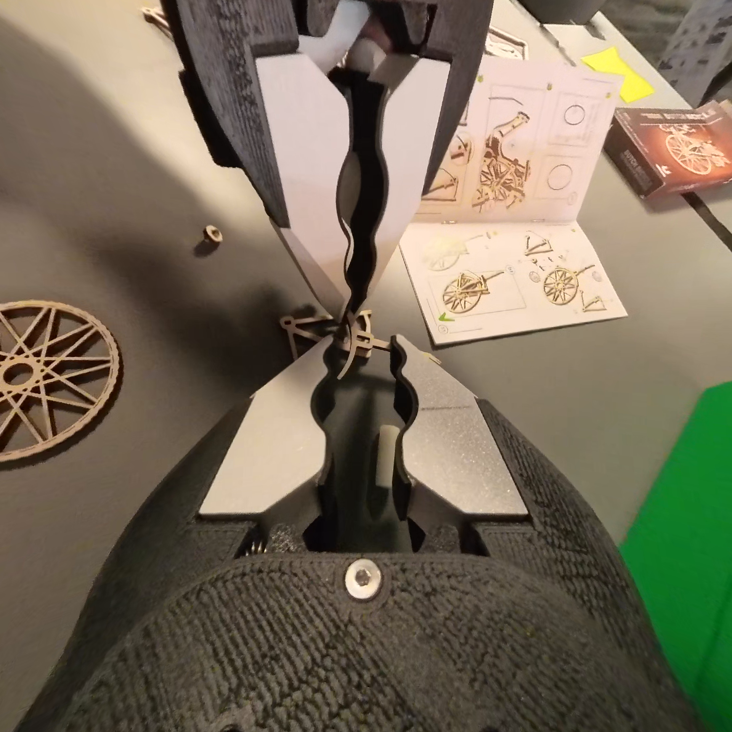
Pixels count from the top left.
**Camera distance of point (527, 709)? (Unit: cm)**
3.8 centimeters.

**What is the true 3D distance from point (527, 709) to point (140, 410)? (Unit: cm)**
15.0 centimeters.

**Which one is closer to the lens, point (3, 541) or point (569, 195), in this image?**
Point (3, 541).

**depth from camera for point (477, 589)
(Unit: cm)**
4.9 centimeters.

